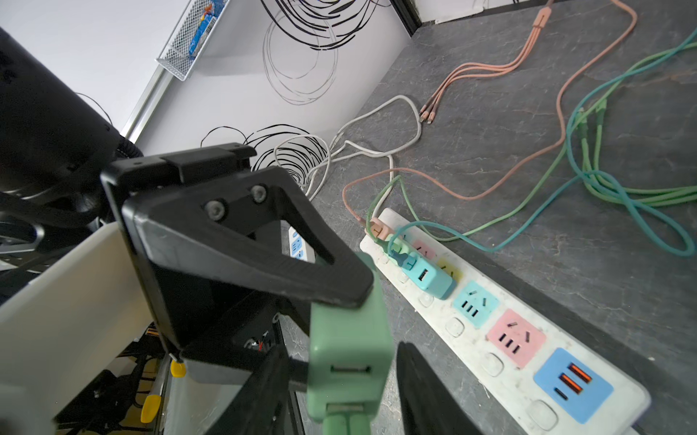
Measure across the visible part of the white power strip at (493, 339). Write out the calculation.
Physical size ≈ 7.6 cm
Edge pixels: (471, 371), (521, 301)
Size in pixels = √((521 − 471)² + (371 − 301)²) = 86 px
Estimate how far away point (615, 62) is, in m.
0.281
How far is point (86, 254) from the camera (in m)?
0.092
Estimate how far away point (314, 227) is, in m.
0.102
